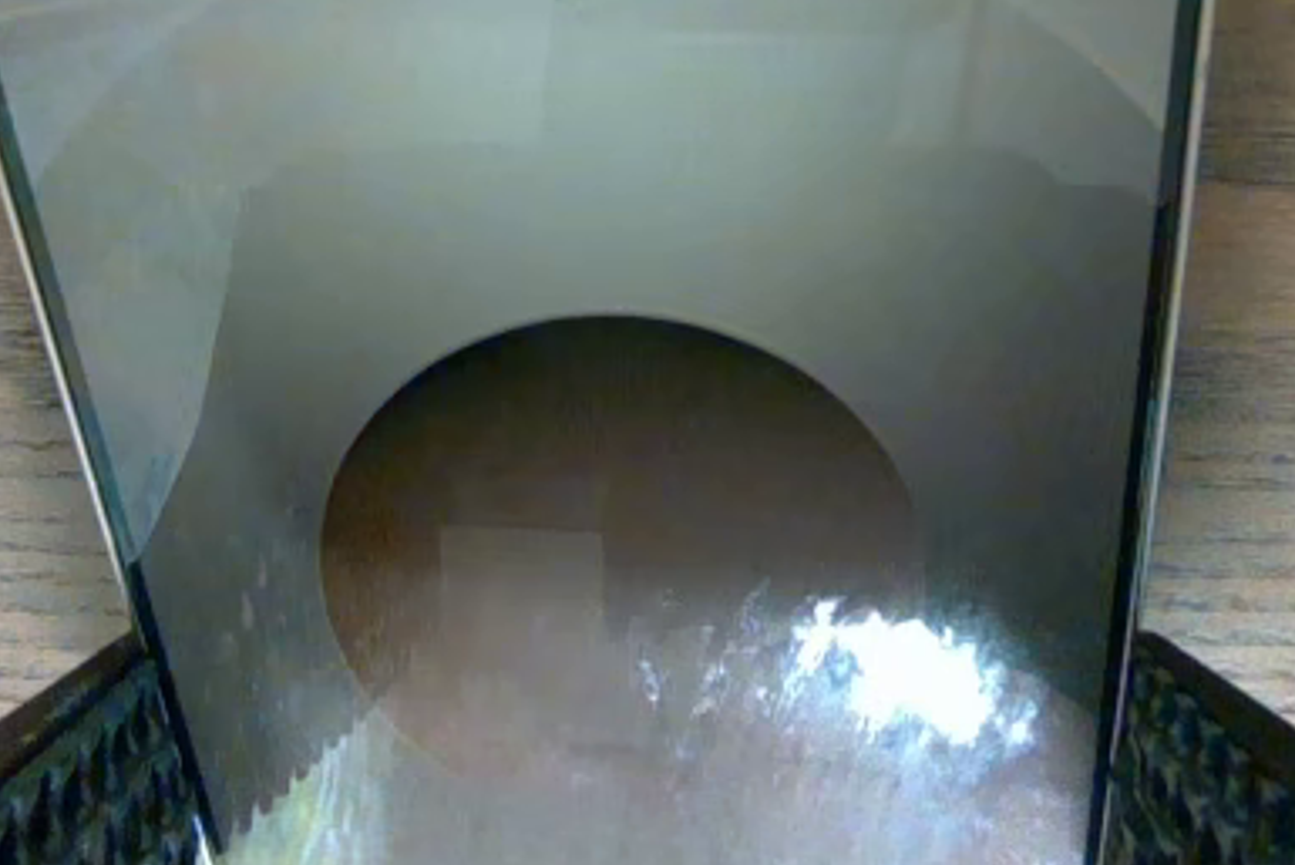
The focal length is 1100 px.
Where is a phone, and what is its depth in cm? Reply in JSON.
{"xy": [600, 193], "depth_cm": 7.2}
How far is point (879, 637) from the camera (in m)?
0.09
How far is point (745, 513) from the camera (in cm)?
8.1
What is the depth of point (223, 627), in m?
0.09
